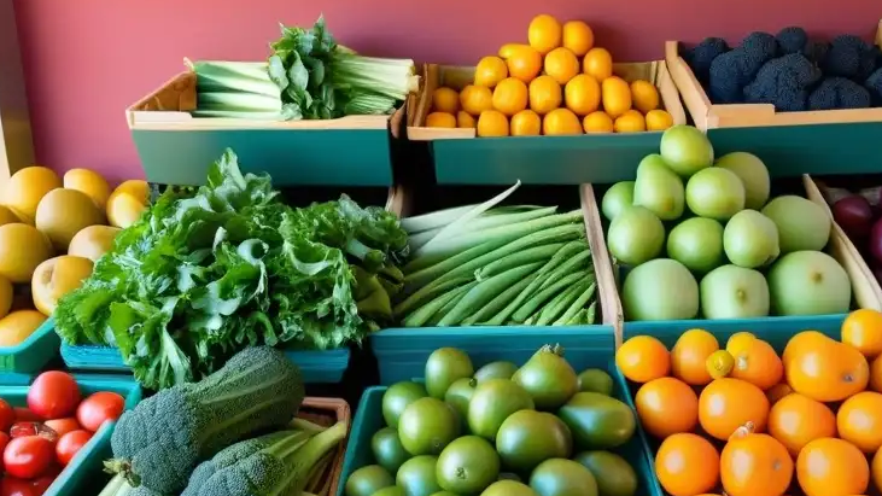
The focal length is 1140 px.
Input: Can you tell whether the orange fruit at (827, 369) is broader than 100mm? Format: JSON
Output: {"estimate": false}
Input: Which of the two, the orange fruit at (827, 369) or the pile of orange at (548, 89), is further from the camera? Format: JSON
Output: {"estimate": "pile of orange"}
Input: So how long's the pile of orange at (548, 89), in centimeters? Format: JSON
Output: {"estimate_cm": 31.1}
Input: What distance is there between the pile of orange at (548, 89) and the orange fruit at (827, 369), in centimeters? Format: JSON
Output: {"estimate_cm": 67.1}
